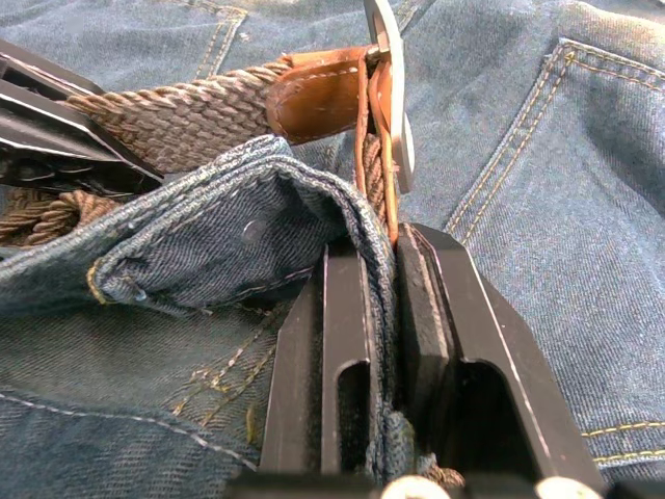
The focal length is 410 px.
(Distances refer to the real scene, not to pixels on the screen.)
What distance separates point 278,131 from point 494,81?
0.301 feet

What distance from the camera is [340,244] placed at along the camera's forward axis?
0.080 meters

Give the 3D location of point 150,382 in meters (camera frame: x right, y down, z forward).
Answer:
(-0.046, 0.034, 0.101)

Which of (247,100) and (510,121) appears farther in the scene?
(510,121)

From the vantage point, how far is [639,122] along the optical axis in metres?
0.143

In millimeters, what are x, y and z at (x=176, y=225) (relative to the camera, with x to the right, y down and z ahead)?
(-32, -4, 81)

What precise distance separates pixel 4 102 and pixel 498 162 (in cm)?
14.6

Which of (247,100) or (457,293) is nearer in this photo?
(457,293)

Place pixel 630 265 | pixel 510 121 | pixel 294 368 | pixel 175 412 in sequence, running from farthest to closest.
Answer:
pixel 510 121 → pixel 630 265 → pixel 175 412 → pixel 294 368

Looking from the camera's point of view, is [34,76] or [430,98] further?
[430,98]

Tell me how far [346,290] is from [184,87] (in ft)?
0.292

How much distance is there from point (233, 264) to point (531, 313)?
0.252ft

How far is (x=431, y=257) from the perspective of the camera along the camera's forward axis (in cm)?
7.5

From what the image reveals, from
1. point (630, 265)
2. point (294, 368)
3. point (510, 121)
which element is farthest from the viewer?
point (510, 121)

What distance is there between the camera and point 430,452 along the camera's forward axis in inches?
2.60

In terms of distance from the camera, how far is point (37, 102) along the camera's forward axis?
110mm

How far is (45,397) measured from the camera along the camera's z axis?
100 millimetres

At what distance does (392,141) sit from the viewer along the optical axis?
0.094m

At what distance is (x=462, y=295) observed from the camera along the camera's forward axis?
6.6 cm

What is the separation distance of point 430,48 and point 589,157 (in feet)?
0.256

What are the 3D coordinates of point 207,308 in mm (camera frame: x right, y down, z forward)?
(-33, 16, 106)

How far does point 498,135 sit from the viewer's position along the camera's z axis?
148 millimetres
